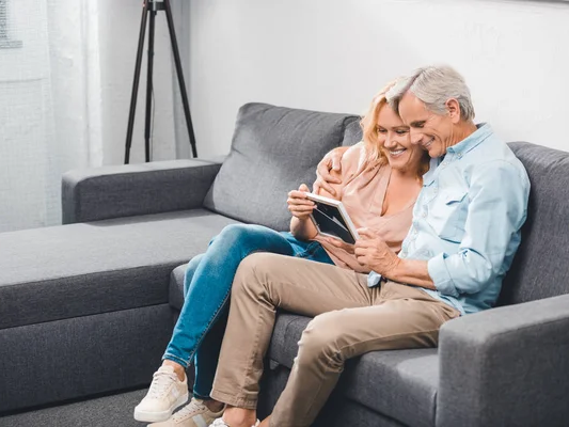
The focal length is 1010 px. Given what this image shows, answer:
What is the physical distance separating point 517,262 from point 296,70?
1.79 metres

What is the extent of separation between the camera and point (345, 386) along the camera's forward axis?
8.27 ft

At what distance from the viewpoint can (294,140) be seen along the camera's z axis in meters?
3.69

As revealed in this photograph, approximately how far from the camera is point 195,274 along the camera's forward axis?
9.32 feet

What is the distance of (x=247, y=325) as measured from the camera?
271 centimetres

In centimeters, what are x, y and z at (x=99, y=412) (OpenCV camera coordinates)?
(-57, 61, 314)

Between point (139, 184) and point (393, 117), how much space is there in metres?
1.43

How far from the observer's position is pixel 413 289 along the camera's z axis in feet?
8.70

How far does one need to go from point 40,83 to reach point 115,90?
374 mm

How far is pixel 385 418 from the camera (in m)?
2.43

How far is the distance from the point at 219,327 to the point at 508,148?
3.15 ft

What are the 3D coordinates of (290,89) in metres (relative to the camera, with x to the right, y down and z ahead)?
(0.03, -0.52, 4.25)

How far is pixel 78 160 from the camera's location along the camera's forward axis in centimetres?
472

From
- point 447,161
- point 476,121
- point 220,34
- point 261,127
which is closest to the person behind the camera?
point 447,161

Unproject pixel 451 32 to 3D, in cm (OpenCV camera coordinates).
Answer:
(55, -60, 335)

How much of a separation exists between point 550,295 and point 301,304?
0.65 m

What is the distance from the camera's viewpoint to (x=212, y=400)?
282 cm

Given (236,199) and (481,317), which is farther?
(236,199)

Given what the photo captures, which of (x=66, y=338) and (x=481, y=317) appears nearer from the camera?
(x=481, y=317)

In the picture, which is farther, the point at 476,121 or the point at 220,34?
the point at 220,34

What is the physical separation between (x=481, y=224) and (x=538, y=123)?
25.9 inches

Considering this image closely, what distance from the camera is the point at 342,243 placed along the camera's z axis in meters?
2.89

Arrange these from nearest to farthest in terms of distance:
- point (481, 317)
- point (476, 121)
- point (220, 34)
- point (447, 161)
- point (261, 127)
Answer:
point (481, 317) < point (447, 161) < point (476, 121) < point (261, 127) < point (220, 34)
